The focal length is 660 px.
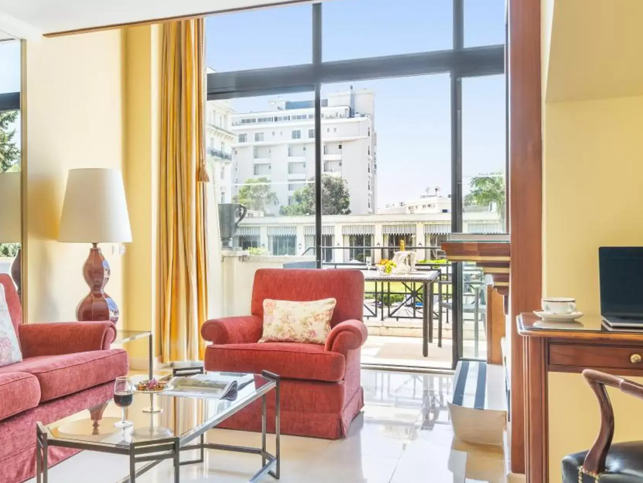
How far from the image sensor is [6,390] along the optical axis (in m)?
2.66

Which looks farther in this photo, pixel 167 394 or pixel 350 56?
pixel 350 56

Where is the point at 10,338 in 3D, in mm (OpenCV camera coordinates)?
(-1635, 509, 3267)

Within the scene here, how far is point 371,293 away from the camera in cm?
595

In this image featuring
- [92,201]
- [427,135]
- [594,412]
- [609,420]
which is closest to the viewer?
[609,420]

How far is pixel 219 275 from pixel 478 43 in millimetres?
2808

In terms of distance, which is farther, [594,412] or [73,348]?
[73,348]

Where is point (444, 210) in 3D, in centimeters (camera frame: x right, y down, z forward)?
(95, -24, 537)

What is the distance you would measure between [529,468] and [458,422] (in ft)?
4.48

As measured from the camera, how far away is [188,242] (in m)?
5.47

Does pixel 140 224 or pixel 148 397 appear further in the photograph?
pixel 140 224

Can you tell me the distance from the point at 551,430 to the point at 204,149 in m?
3.76

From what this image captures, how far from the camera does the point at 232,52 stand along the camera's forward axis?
225 inches

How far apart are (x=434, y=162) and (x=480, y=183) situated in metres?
0.39

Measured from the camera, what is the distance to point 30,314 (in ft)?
13.8

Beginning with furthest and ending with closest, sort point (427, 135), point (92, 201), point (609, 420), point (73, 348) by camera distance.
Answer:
point (427, 135), point (92, 201), point (73, 348), point (609, 420)

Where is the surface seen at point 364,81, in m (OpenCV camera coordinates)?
(0.33, -1.30, 5.47)

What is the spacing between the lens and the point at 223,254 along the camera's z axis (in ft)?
19.0

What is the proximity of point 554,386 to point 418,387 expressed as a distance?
2.28 m

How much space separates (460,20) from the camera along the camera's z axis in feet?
17.1

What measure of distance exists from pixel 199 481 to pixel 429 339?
10.1 feet

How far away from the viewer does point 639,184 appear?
2596mm

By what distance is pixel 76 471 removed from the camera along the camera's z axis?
2901 millimetres
